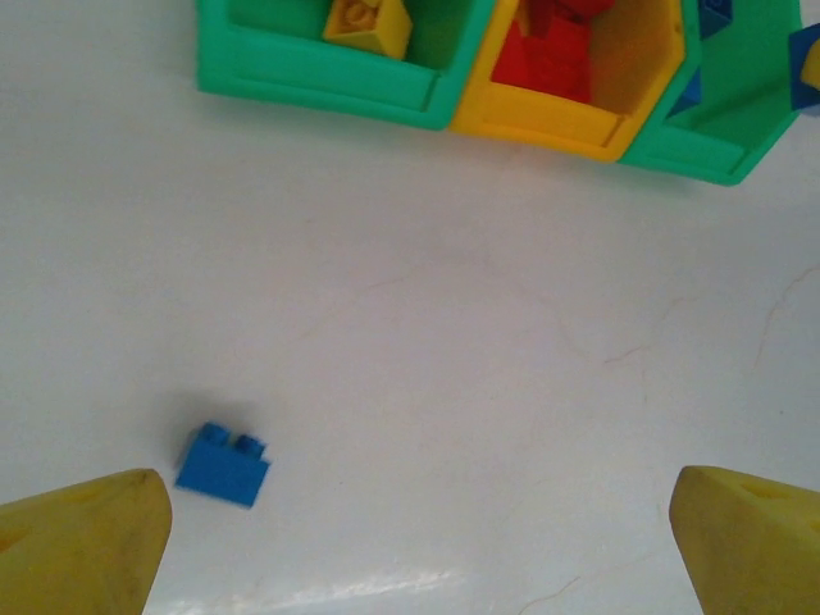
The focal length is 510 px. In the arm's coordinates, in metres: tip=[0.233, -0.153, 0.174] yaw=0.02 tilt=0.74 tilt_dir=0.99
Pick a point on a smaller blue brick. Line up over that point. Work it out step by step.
Smaller blue brick: pixel (223, 470)
Where the gripper would land: (262, 426)
Error right in the picture: about -0.020 m
Error up in the picture: about -0.014 m
Picture right, in the arm's axes = (cos(yaw), sin(yaw)) = (cos(0.02), sin(0.02)) = (1.000, 0.020)
Picture up, in the arm's axes = (-sin(yaw), cos(yaw)) = (-0.020, 1.000)
Move = error right * picture right + error up * picture up = -0.020 * (1.000, 0.020) + (-0.014) * (-0.020, 1.000) = (-0.020, -0.014) m
New position = tip + move = (0.233, -0.153) + (-0.020, -0.014) = (0.213, -0.167) m
Distance to move = sqrt((-0.020)^2 + (-0.014)^2) = 0.024 m
Lined up before the move (within 0.02 m)? 0.024 >= 0.02, so no
